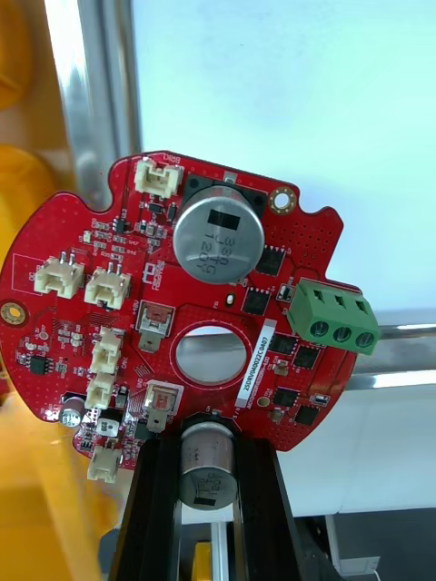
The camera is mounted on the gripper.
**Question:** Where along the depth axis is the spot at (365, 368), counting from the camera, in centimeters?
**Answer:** around 20.3 cm

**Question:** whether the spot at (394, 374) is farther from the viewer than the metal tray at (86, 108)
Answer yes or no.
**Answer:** yes

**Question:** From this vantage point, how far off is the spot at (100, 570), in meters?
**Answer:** around 0.204 m

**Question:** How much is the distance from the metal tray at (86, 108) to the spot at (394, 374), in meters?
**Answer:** around 0.203 m

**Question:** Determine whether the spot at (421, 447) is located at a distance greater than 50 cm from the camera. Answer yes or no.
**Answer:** no

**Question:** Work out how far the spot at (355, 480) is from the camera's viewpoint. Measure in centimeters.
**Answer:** around 29.0 cm

